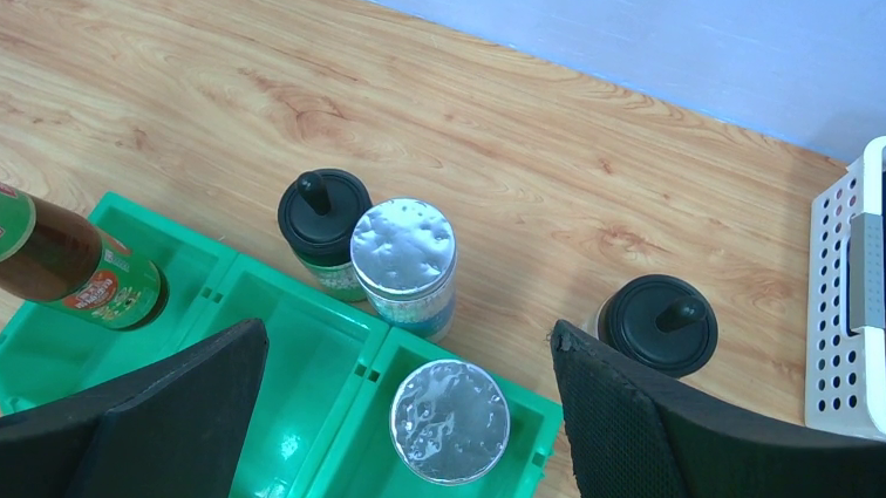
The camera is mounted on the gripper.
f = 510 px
Tell me the along-axis distance from the gripper's tips to the dark brown bottle at 12,236. Roughly is fine. Answer: roughly 7 centimeters
which way to nudge the arm for the cap at 656,326, left or right Answer: right
Check whether the end effector's approach axis comes within 5 centimeters of the silver-lidded shaker at 450,414. Answer: no
how far forward along the gripper's pointing direction is the silver-lidded shaker at 450,414 relative to the finger tips
Roughly is fine. Answer: roughly 2 centimeters
Find the distance between the cap at 656,326 and the camera. Roughly is fine. Answer: roughly 29 centimeters
In which lateral direction, left or right, does the dark brown bottle at 12,236 sit relative to the gripper? Answer: left
